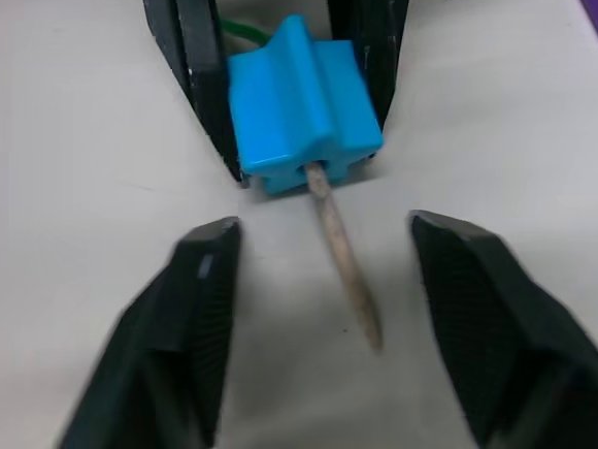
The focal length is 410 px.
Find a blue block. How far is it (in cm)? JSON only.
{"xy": [302, 108], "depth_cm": 8.4}
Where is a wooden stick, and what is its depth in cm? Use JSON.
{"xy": [319, 185], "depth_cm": 9.6}
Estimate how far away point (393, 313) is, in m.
0.095
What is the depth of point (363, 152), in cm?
9.1
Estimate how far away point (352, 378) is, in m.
0.091
